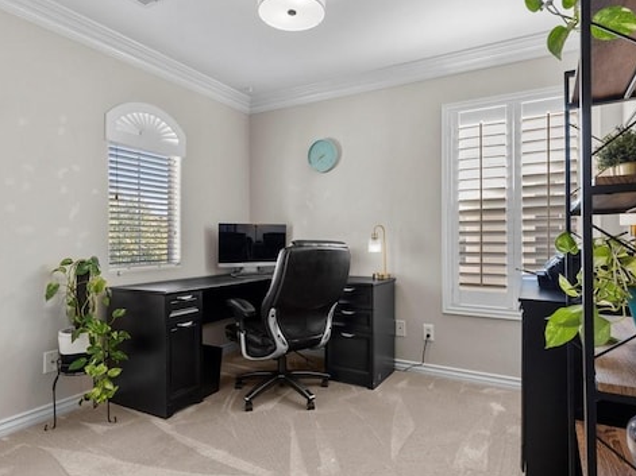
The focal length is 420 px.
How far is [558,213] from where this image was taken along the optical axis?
2935 millimetres

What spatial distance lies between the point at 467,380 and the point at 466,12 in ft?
8.58

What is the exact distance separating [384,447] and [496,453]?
57 centimetres

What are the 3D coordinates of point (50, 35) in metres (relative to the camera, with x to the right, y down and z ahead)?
(-1.68, -1.27, 2.61)

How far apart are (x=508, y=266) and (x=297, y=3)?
2313 millimetres

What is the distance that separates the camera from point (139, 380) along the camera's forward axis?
8.89ft

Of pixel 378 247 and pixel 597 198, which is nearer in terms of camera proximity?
pixel 597 198

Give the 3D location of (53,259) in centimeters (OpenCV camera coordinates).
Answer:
(-167, 14, 262)

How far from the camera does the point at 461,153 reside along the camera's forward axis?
10.8ft

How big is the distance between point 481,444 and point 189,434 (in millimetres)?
1627

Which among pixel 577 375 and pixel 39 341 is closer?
pixel 577 375

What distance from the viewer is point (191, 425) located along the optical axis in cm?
249

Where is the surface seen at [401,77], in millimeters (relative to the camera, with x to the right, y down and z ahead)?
(703, -1349, 3492)

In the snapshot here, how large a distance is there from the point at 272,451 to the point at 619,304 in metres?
1.77

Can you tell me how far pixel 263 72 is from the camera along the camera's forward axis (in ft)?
11.7

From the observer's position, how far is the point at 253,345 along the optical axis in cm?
276

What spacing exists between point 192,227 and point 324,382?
1734 mm

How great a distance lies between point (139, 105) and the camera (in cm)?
316

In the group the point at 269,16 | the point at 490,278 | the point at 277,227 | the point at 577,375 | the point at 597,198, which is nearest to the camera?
the point at 597,198

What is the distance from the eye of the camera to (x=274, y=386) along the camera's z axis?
3123mm

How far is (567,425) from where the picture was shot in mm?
1667

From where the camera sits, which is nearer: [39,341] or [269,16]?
[269,16]

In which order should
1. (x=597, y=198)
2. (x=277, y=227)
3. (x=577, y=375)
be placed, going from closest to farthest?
(x=597, y=198)
(x=577, y=375)
(x=277, y=227)
